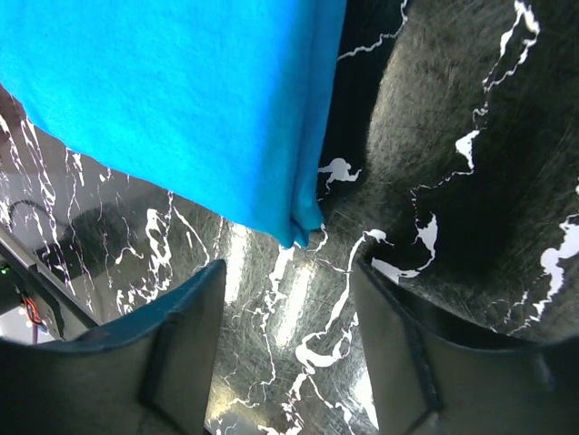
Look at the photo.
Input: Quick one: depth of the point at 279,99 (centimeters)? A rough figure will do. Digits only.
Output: 11
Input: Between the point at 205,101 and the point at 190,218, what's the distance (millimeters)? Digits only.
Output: 106
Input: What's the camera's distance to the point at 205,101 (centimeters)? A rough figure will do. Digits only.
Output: 12
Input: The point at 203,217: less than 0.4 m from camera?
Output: Yes
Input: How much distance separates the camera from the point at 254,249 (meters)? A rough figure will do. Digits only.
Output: 0.19
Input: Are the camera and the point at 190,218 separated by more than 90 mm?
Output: Yes
